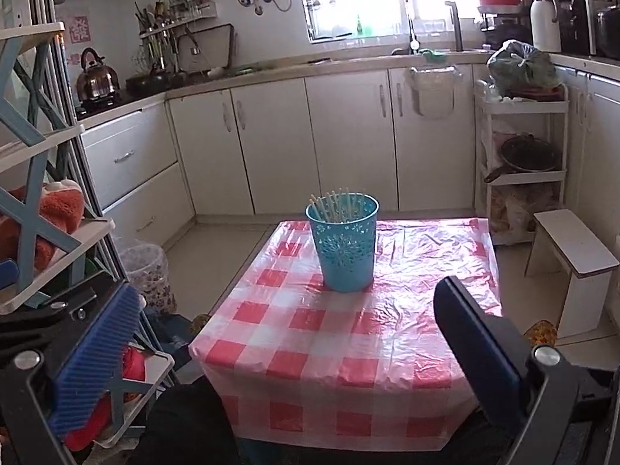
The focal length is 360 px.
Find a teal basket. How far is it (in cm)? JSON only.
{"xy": [344, 245], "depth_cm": 62.3}
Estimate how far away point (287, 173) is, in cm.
177.1
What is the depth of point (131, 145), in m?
1.550
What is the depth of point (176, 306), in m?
1.380
